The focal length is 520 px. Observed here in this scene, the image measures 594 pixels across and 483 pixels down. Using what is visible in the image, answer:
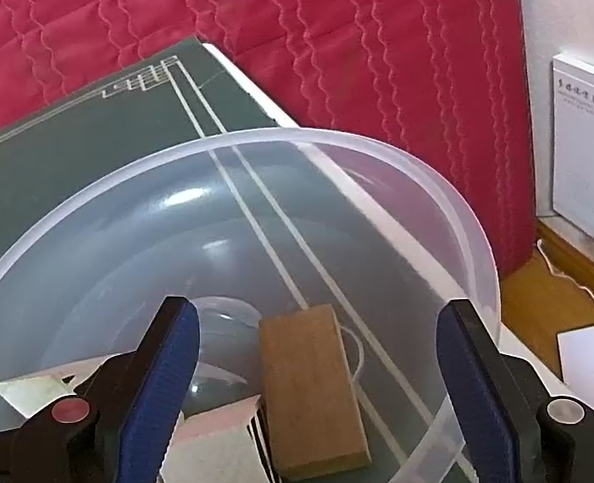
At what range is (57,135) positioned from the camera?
17.04 inches

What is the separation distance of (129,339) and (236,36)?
1.507 ft

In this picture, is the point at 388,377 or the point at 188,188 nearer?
the point at 388,377

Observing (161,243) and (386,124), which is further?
(386,124)

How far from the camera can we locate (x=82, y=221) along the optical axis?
9.96 inches

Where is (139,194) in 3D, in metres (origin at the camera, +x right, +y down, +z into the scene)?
(-0.082, -0.023, 0.264)

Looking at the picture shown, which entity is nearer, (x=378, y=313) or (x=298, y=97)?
(x=378, y=313)

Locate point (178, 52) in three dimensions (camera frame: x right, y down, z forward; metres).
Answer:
(-0.125, -0.194, 0.508)

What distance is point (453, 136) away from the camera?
78.5 centimetres

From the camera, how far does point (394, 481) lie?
0.382 feet

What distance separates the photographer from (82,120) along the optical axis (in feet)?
1.445

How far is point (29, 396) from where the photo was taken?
0.540 feet

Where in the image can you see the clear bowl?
(59, 276)

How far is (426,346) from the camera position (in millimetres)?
181

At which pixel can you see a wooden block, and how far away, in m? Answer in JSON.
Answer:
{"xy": [313, 395], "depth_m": 0.160}

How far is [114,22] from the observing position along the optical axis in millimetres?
526

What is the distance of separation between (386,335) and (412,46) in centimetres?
58.2

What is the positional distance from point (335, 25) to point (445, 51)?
185 millimetres

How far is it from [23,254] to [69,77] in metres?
0.380
